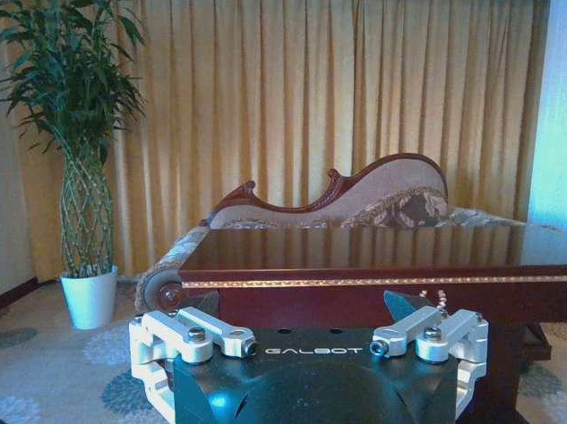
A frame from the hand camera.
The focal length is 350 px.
- Tell me the distance between the camera and the point at (400,93). (in centimeters) Round it. Just the number.
= 290
- How far from the camera would you say the point at (442,189) is? (in centimeters) Round it. Just the number.
= 240
- What's the depth to the point at (58,322)? (in centimeters) Round it. Just the number.
= 228
- How far does the point at (442,189) sit from the point at (0,142)? (in centimeters) Round it. Just the number.
= 316
- Less than 500 cm from the camera: is that where the point at (0,142) is?
= yes
- Could you work out the distance between the point at (246,119) and the point at (58,322)? (in centimeters) Round it. Just the number.
= 195
